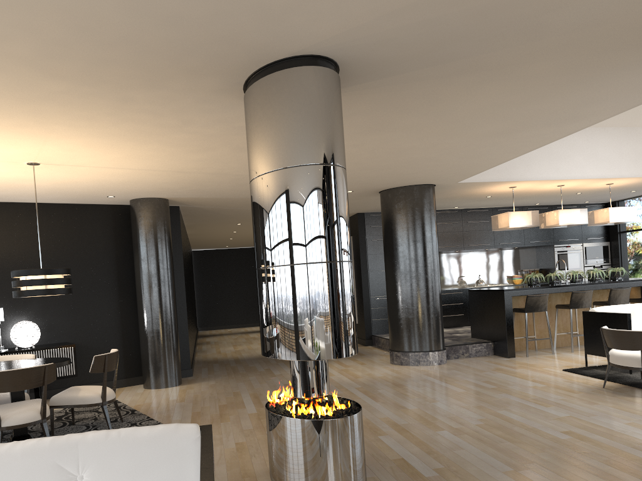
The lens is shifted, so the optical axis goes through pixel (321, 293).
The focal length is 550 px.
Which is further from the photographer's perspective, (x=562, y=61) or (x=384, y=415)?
(x=384, y=415)

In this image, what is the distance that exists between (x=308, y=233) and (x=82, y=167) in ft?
11.7

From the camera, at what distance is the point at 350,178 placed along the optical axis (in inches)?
294

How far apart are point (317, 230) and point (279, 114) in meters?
0.75

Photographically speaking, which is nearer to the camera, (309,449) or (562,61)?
(309,449)

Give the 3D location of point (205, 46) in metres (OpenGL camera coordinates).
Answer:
(-0.65, 1.39, -3.12)

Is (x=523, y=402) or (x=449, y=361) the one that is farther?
(x=449, y=361)

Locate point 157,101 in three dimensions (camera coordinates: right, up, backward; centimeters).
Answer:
(-117, 137, -395)

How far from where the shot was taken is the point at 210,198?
828 centimetres

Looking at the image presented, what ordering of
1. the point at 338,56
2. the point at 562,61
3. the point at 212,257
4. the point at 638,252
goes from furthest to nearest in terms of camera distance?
the point at 212,257 > the point at 638,252 > the point at 562,61 > the point at 338,56

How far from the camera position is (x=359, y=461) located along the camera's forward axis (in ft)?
11.4

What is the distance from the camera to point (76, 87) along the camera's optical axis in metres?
3.60

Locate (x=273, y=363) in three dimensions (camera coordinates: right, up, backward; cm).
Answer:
(-84, -123, -973)

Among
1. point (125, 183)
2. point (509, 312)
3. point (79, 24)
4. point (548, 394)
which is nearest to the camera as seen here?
point (79, 24)

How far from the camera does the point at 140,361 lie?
8.42 m

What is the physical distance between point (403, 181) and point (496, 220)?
2.18 m

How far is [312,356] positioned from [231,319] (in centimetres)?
1582

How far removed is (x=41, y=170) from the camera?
582 cm

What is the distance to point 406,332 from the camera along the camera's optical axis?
847cm

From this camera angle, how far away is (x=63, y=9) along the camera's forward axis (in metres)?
2.62

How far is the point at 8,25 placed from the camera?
273 cm

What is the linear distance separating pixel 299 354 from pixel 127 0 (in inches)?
81.6

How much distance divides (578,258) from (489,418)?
28.0 ft
